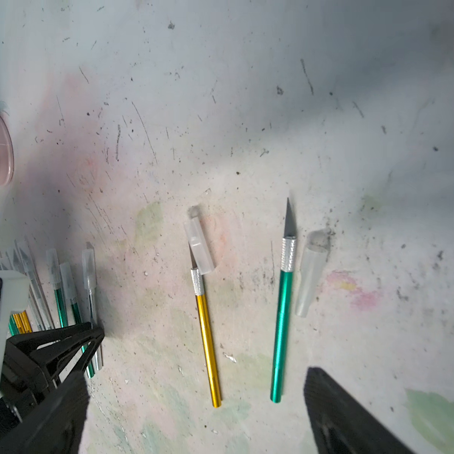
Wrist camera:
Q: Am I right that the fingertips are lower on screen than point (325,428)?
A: No.
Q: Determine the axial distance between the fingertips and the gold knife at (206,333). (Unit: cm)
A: Looks like 9.1 centimetres.
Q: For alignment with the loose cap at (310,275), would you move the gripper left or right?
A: right
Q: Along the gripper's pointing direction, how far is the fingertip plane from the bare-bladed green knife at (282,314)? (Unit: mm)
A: Approximately 68 millimetres.
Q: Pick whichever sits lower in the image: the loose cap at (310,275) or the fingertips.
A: In the image, the fingertips appear lower than the loose cap at (310,275).
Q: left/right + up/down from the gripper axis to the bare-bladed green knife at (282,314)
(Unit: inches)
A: You'd move 2.4 inches right and 1.3 inches down.
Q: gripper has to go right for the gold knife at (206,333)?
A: Yes.
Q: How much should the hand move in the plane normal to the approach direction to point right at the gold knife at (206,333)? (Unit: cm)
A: The gripper should go 1.2 centimetres right and 7.3 centimetres down.
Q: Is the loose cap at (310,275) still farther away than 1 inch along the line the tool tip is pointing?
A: Yes.
